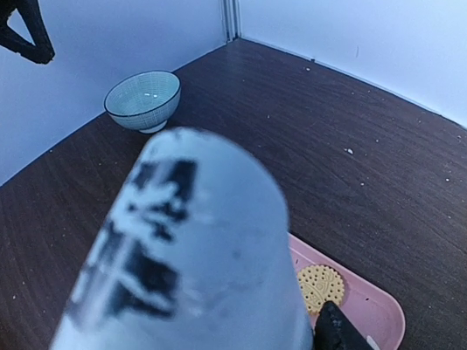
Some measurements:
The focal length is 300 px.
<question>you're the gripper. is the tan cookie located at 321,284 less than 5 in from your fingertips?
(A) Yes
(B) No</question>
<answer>(B)</answer>
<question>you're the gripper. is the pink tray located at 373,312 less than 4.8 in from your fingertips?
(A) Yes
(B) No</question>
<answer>(B)</answer>
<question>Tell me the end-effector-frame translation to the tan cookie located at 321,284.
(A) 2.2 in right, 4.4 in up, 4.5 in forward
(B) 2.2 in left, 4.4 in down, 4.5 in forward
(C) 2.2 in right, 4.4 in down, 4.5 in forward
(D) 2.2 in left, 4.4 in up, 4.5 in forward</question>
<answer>(C)</answer>
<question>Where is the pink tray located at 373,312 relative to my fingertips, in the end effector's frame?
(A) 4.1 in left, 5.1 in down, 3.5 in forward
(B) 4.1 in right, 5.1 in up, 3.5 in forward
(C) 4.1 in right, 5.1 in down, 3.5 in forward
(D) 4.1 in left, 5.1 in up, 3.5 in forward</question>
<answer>(C)</answer>
